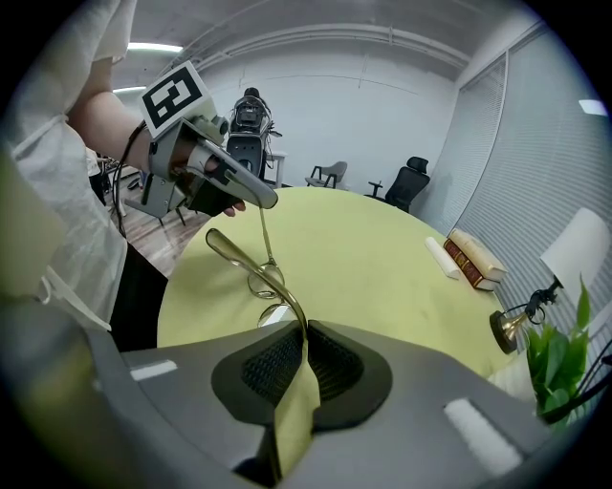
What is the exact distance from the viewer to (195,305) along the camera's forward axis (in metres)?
0.158

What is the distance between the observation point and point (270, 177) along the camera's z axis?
2958mm

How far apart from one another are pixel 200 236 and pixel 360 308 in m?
0.327

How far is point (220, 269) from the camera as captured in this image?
8.32 inches

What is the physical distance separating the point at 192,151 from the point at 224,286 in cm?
17.5

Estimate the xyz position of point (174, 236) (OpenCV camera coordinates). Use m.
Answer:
(-1.422, -0.112, 1.244)

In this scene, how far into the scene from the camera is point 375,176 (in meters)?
2.017

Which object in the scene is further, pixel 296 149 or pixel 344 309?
pixel 296 149

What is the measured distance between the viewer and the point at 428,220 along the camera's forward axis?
4.241 ft

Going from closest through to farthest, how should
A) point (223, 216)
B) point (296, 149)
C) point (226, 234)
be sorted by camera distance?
1. point (226, 234)
2. point (223, 216)
3. point (296, 149)

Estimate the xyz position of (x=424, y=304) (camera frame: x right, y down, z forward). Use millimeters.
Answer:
(224, 109, 217)

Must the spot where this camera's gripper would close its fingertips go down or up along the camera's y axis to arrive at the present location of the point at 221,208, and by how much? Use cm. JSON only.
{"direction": "up", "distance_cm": 10.6}

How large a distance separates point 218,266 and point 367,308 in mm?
245

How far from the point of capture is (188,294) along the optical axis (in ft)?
0.544

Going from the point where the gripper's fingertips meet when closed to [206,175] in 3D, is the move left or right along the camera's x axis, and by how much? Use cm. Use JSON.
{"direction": "left", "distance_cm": 9.3}

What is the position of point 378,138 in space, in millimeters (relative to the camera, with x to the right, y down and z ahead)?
(1075, -1616, 1707)

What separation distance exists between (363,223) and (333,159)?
7.445ft

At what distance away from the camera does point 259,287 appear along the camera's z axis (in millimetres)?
200

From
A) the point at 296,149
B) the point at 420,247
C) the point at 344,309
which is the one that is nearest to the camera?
the point at 344,309

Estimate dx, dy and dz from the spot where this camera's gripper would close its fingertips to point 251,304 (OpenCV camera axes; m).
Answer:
(-0.066, 0.024, 0.072)

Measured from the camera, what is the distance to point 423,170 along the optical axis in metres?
1.401

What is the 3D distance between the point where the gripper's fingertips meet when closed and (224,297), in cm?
12.8

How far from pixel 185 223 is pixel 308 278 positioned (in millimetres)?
1878

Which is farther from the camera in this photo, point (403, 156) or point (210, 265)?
point (403, 156)

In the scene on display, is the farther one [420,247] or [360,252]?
[420,247]

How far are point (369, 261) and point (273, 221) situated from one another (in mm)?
241

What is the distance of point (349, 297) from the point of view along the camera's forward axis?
210 mm
